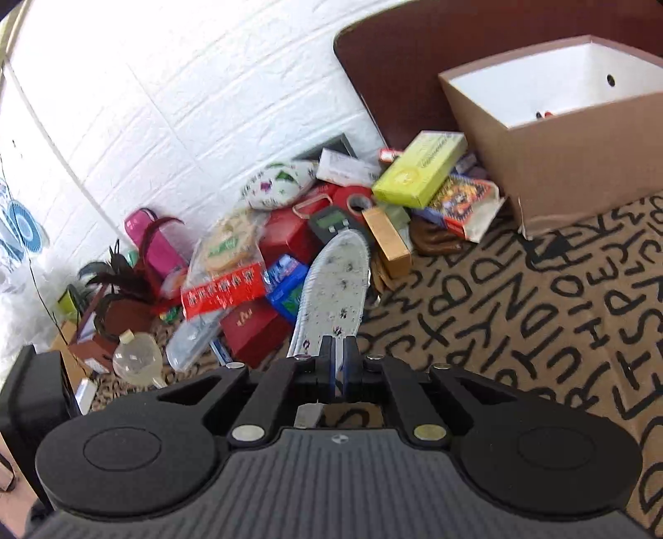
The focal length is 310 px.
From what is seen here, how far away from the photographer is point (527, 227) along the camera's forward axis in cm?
25.2

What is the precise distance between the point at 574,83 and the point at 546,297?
1.345ft

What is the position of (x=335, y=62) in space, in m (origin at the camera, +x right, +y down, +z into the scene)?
(-0.007, -0.316, 0.402)

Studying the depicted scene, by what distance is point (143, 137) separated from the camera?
484 millimetres

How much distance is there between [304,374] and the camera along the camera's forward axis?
0.098 meters

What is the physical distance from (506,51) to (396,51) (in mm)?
176

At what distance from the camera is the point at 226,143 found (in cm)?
49.9

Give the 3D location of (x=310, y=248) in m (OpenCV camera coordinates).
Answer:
(-0.037, -0.025, 0.381)

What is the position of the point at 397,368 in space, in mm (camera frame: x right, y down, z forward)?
(18, 31, 91)

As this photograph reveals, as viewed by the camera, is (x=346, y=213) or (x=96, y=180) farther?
(x=96, y=180)

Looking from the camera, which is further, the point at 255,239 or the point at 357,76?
the point at 357,76

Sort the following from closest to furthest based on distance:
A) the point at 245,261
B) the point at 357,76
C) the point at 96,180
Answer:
the point at 245,261 < the point at 357,76 < the point at 96,180

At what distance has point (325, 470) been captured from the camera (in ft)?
0.151

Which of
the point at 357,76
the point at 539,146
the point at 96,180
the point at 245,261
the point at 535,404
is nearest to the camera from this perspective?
the point at 535,404

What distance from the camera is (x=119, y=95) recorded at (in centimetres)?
42.0

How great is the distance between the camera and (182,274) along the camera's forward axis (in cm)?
58.1

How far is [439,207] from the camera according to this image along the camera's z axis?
1.029 ft

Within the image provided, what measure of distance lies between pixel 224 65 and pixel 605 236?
0.567 m

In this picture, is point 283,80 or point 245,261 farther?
point 283,80

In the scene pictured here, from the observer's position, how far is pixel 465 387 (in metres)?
0.079

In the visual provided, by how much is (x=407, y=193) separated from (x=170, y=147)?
46.6 centimetres

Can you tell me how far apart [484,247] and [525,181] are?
8.7 cm

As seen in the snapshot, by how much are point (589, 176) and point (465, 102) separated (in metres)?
0.157
